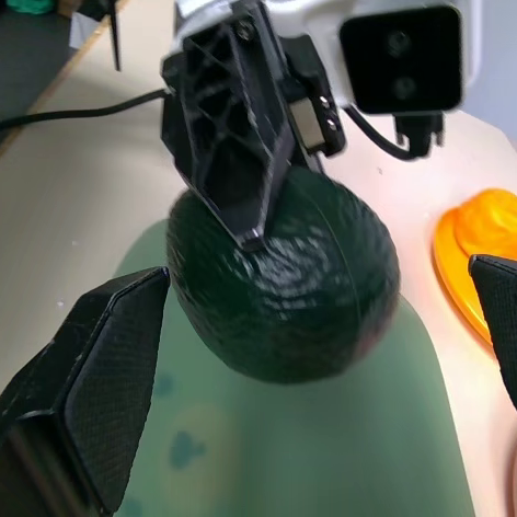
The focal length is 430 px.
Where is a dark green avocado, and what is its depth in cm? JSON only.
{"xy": [288, 311], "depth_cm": 8.3}
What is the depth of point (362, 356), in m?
0.094
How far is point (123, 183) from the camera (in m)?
0.272
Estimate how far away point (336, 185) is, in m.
0.100
